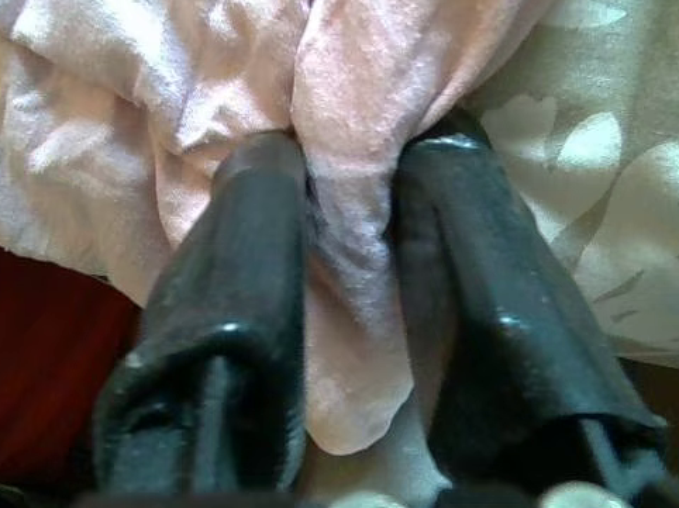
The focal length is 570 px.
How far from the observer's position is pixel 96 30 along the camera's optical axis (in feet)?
0.311

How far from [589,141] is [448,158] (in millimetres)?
33

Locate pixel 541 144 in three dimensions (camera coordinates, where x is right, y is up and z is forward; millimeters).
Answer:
(33, 18, 92)

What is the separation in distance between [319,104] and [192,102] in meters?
0.029

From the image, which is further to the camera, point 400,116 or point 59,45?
point 59,45

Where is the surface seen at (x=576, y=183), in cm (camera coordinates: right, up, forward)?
(4.0, 1.2, 9.4)

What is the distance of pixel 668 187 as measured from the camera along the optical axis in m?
0.088

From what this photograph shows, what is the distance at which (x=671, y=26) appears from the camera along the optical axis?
0.079 metres

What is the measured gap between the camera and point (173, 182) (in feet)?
0.351

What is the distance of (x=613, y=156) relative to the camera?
89mm

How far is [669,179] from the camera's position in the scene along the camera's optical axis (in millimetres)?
87

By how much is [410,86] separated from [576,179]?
1.55 inches

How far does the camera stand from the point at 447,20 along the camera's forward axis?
0.221 feet

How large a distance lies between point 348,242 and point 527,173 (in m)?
0.035

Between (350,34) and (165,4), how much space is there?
1.50 inches

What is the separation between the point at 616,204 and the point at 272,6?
0.212 feet

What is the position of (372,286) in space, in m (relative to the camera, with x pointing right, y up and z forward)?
(0.005, -0.005, 0.089)

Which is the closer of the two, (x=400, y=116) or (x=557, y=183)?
(x=400, y=116)

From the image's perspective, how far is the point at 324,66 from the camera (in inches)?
2.98

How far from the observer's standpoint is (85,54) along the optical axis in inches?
3.90
